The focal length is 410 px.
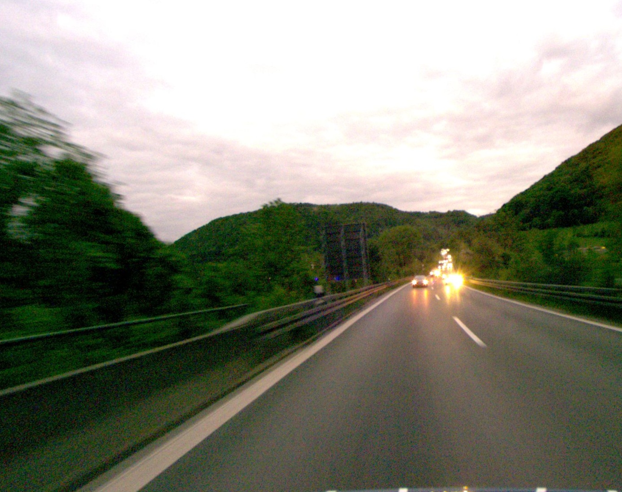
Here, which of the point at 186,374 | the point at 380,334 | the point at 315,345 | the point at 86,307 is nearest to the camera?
the point at 186,374

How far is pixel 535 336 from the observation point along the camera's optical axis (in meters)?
10.1

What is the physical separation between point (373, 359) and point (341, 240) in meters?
33.5

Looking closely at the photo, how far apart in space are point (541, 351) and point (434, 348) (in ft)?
8.19

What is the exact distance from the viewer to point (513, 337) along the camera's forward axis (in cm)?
1003

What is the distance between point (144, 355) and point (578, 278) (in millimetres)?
21757

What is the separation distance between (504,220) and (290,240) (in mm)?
48281

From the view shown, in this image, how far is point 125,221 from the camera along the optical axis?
35.9m

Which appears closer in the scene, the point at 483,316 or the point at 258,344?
the point at 258,344

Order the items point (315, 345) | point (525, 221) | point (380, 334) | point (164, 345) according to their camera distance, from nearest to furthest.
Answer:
point (315, 345) → point (380, 334) → point (164, 345) → point (525, 221)

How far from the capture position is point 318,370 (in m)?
7.67

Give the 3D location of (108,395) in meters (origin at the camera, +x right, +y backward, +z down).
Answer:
(-1.84, -4.24, 1.41)

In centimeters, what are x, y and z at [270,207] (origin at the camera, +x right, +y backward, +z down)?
(-343, -4088, -350)

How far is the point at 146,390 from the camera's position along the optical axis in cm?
473

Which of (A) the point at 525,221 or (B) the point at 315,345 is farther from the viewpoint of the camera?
(A) the point at 525,221

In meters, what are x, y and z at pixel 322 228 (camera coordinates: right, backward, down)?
(1.37, -42.07, -1.70)

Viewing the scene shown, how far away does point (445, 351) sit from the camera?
888 cm

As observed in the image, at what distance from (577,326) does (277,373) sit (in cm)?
971

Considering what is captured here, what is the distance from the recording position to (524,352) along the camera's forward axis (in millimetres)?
8124

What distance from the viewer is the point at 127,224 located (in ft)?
116

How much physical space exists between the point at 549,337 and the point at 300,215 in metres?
31.9

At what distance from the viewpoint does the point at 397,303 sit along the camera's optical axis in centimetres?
2440

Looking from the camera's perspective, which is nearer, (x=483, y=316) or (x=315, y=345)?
(x=315, y=345)
